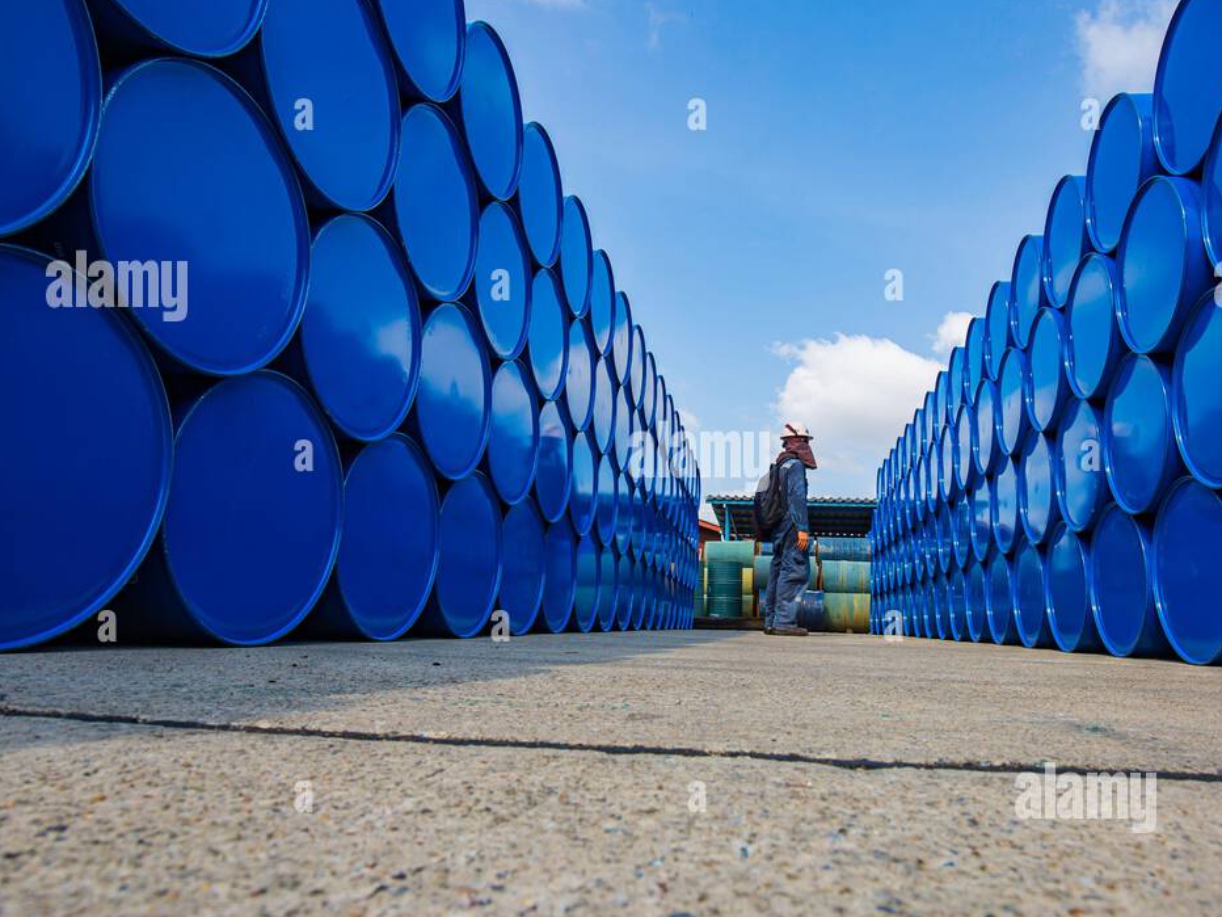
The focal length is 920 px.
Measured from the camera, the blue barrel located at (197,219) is 1.670 metres away.
